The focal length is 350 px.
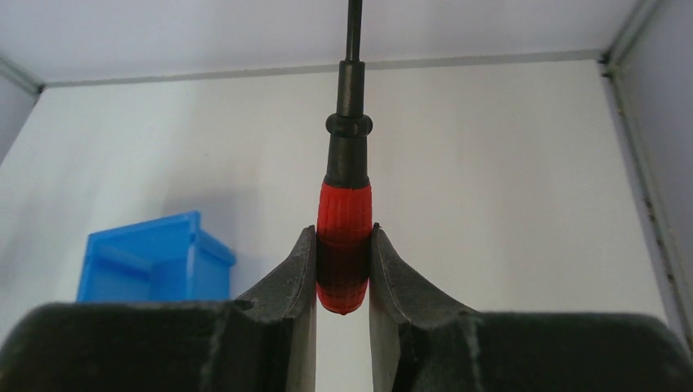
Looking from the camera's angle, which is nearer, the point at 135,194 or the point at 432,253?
the point at 432,253

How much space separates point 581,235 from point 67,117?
0.960 meters

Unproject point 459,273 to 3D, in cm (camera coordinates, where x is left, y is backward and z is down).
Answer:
(-14.2, -46.2, 10.5)

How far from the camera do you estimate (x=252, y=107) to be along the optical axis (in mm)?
651

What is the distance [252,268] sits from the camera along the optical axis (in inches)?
20.14

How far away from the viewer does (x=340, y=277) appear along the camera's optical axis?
13.3 centimetres

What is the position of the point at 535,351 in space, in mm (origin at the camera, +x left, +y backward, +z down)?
(-17, -32, 14)

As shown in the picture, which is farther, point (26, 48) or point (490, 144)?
point (26, 48)

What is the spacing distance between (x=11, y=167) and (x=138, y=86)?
0.950ft

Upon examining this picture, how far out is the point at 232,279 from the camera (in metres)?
0.509

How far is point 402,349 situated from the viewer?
5.0cm

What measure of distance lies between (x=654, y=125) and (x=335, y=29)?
506mm

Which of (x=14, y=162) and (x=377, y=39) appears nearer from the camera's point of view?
(x=377, y=39)

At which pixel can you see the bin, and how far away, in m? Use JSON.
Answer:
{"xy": [151, 257], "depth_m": 0.514}

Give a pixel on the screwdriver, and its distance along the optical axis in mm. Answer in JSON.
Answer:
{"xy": [344, 236], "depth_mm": 129}

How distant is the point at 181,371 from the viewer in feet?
0.100

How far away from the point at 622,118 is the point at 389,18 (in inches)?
15.44

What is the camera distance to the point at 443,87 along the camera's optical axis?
0.600m

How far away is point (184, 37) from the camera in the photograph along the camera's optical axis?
647 mm
